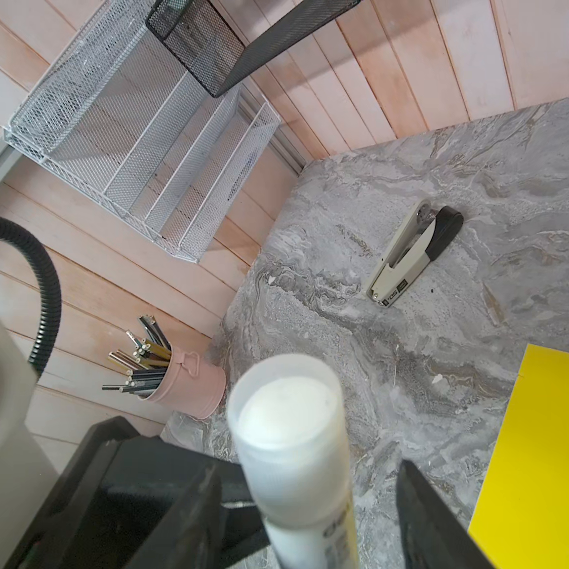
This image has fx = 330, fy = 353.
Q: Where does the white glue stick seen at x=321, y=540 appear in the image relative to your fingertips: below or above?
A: Below
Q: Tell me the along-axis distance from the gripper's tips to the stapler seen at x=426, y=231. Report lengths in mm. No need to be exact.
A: 351 mm
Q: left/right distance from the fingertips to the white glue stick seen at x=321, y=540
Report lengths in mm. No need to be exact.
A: Right by 4 mm
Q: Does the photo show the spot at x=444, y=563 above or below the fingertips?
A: Below
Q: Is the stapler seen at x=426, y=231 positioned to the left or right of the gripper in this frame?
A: Right
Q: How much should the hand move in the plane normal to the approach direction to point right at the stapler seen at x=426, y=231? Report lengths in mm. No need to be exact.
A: Right by 159 mm, down by 41 mm
